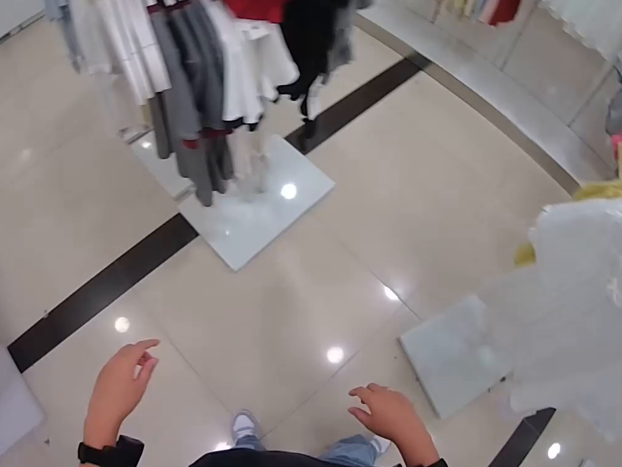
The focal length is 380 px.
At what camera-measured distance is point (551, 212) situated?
68.6 centimetres

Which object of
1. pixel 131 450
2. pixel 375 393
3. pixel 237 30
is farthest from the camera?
pixel 237 30

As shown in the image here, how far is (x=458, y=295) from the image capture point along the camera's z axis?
1539 millimetres

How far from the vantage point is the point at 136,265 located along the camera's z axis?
1505mm

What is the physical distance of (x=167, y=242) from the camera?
1558 millimetres

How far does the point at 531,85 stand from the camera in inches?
77.65

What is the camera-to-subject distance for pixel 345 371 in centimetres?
139.6

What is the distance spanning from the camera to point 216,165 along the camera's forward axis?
97.7cm

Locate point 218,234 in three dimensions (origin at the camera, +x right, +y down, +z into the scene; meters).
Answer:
(-0.384, 0.008, 1.562)

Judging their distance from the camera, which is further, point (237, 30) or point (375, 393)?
point (237, 30)

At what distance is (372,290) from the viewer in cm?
153.6

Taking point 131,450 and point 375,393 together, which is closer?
point 131,450

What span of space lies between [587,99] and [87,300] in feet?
9.00

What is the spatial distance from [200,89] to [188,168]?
1.018 feet

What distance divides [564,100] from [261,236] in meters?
1.95

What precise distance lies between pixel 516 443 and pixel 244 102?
5.552 feet

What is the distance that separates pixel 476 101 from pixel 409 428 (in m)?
2.26

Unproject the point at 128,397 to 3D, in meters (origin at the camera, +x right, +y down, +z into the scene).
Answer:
(-0.214, 0.203, 0.392)

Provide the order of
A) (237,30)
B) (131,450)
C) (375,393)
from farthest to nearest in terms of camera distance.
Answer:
1. (237,30)
2. (375,393)
3. (131,450)

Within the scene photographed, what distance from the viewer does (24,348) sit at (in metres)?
1.29

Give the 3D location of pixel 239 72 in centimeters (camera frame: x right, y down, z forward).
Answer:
(-13.3, -30.4, 67.1)

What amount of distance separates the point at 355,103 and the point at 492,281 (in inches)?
58.18
